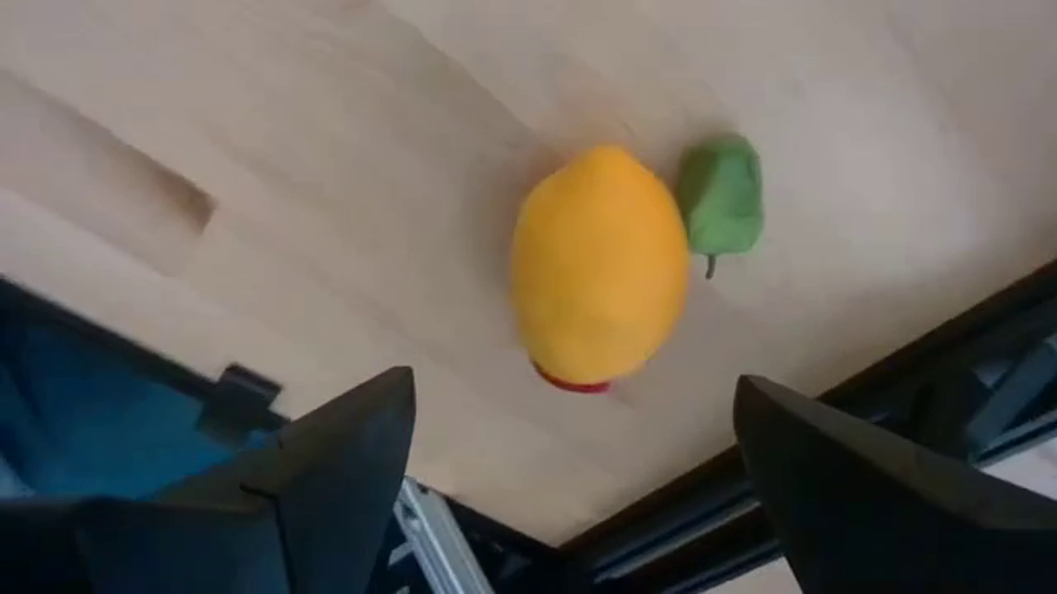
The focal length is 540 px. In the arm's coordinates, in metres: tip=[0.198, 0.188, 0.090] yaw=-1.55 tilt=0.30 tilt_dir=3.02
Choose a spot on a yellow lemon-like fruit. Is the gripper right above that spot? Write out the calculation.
Yellow lemon-like fruit: pixel (600, 258)
Where the gripper would land: (577, 254)
Gap right in the image ≈ 0.006 m
Gap up in the image ≈ -0.001 m
Image right, in the arm's axes = (cos(yaw), sin(yaw)) = (cos(-1.55), sin(-1.55)) = (0.021, -1.000)
Image up, in the arm's axes = (-sin(yaw), cos(yaw)) = (1.000, 0.021)
Move = gap right × image right + gap up × image up = 0.006 × (0.021, -1.000) + (-0.001) × (1.000, 0.021) = (-0.001, -0.006) m
New position = tip + move = (0.198, 0.188) + (-0.001, -0.006) = (0.197, 0.182) m
Length of the move = √((-0.001)² + (-0.006)²) = 0.006 m
Lined up (within 0.02 m)? 0.006 < 0.02, so yes
